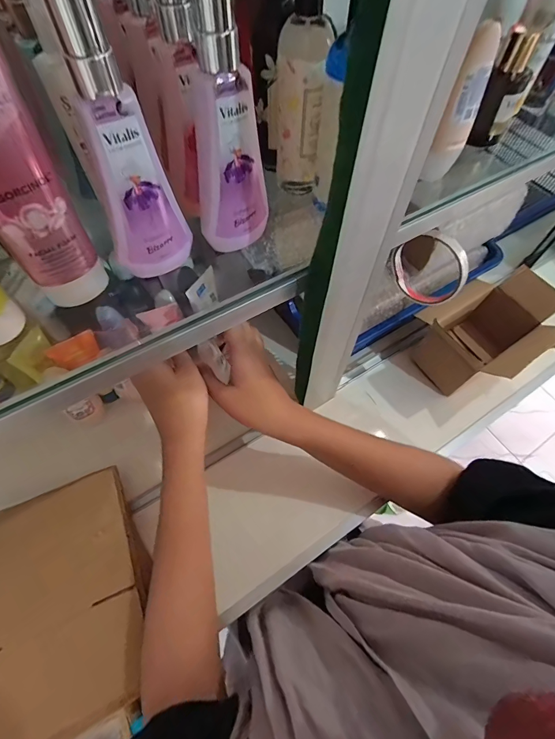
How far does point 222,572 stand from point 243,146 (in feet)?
1.31

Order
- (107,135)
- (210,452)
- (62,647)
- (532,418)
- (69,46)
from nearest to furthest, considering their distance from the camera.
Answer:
(69,46) < (107,135) < (62,647) < (210,452) < (532,418)

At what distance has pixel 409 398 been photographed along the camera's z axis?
0.51m

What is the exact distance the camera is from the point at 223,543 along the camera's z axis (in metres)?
0.40

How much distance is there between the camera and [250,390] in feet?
1.15

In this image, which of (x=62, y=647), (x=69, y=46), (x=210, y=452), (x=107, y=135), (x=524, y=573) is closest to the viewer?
(x=69, y=46)

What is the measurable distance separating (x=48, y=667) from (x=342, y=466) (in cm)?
32.2

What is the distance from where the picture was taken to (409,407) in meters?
0.51

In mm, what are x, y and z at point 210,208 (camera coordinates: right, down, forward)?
(-49, -117, 257)

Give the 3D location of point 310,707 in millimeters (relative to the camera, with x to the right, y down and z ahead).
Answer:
(20, 205, 214)

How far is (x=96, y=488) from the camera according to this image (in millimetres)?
392

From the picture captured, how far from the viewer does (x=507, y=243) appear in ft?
2.30

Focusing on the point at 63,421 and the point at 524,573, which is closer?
the point at 524,573

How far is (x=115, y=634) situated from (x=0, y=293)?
316 millimetres

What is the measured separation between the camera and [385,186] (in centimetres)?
21.7

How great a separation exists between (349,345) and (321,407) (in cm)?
13.9

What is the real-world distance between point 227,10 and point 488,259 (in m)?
0.51

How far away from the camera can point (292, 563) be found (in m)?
0.40

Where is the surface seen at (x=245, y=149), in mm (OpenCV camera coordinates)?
(-21, -146, 233)

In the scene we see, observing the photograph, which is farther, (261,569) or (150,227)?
(261,569)

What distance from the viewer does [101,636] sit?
0.33 metres

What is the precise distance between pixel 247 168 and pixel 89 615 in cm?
41.4

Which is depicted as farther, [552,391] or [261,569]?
[552,391]
